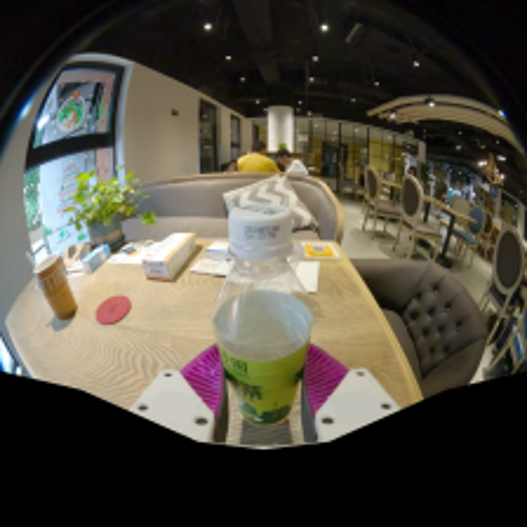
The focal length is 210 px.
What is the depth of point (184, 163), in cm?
270.6
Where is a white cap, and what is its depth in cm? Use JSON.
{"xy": [259, 231], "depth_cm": 8.1}
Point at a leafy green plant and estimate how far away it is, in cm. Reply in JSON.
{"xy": [99, 201], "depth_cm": 45.2}
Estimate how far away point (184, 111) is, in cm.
232.8
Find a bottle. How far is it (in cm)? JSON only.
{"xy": [262, 321], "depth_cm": 8.8}
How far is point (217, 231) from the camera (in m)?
1.257
